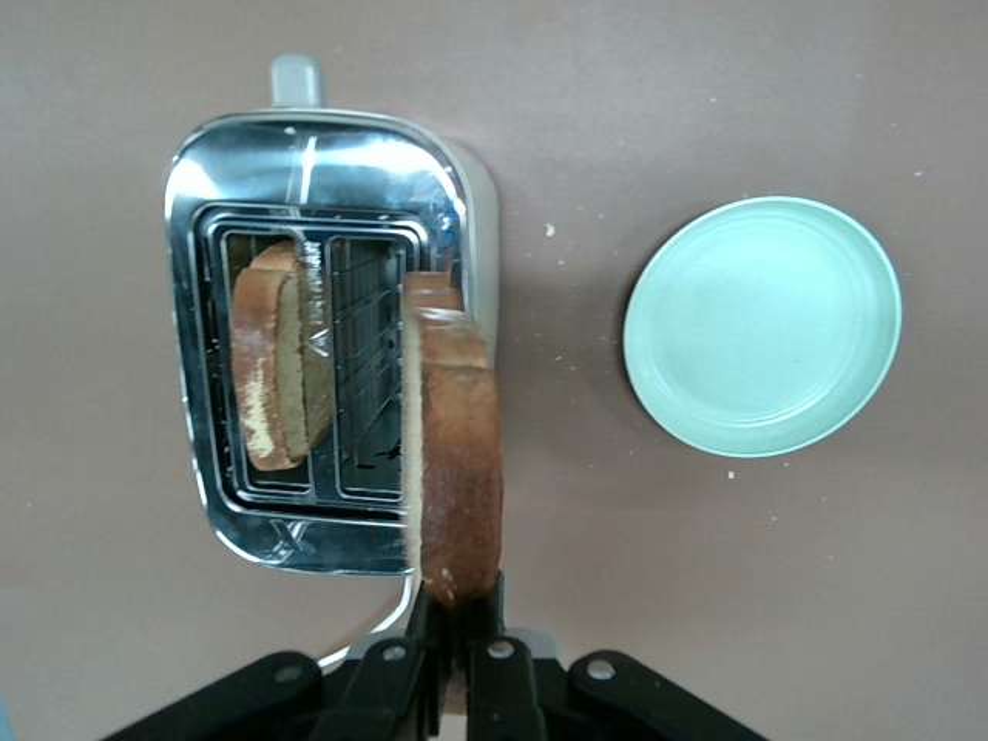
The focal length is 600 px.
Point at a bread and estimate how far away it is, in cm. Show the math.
Pixel: (283, 378)
Edges: (268, 249), (293, 465)
Apparent size = √((293 − 268)² + (465 − 249)²) = 217 px
Physical size ≈ 10.4 cm
Distance = focal length × physical size / apparent size = 600 × 10.4 / 217 = 28.8 cm
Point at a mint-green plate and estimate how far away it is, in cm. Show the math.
Pixel: (763, 323)
Edges: (625, 326), (900, 326)
Apparent size = 900 − 625 = 275 px
Physical size ≈ 19.9 cm
Distance = focal length × physical size / apparent size = 600 × 19.9 / 275 = 43.4 cm
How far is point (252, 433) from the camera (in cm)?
26.8
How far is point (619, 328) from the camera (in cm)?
47.2
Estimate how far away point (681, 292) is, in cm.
45.1
